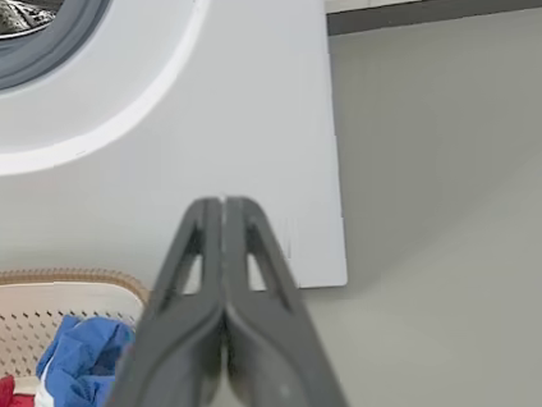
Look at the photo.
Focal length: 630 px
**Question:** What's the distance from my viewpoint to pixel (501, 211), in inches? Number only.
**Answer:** 30.6

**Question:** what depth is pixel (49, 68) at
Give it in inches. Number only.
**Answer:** 20.4

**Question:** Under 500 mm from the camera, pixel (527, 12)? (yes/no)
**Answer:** No

